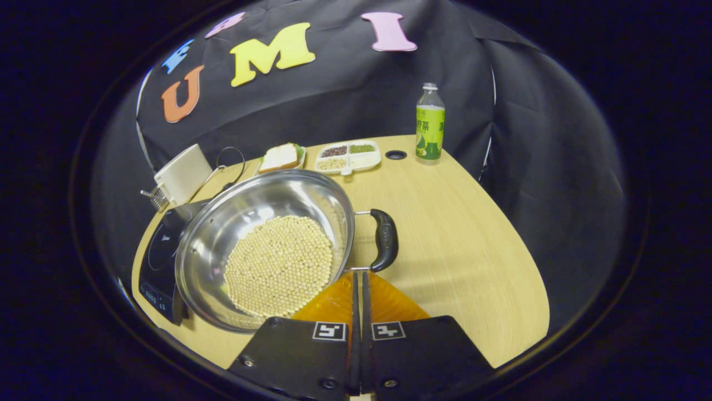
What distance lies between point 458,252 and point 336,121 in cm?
63.7

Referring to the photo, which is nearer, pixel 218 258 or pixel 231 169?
pixel 218 258

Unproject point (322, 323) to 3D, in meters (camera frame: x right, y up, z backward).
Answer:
(-0.016, -0.063, -0.065)

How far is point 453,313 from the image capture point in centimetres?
14.0

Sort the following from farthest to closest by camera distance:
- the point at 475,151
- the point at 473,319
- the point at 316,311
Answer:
the point at 475,151 > the point at 473,319 > the point at 316,311

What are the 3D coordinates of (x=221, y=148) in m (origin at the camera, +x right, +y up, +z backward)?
(-0.611, 0.284, -0.597)

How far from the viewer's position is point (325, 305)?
0.296 ft

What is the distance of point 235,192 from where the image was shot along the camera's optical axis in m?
0.27

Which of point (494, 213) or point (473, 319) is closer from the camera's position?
point (473, 319)

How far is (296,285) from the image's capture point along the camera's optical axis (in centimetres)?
18.7

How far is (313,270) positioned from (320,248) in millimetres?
35

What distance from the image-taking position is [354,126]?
635mm

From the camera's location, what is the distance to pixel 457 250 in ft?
0.67

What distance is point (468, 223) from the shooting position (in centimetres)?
23.3

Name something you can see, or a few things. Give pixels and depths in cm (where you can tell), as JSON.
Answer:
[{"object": "pot", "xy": [267, 245], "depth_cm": 23.6}, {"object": "induction cooktop", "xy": [161, 254]}, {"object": "plate", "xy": [302, 158], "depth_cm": 47.1}, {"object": "wooden table", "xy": [467, 245], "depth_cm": 20.6}]

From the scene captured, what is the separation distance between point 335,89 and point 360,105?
12.0 cm

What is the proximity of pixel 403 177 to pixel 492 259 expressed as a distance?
241 millimetres

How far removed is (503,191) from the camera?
0.58 meters
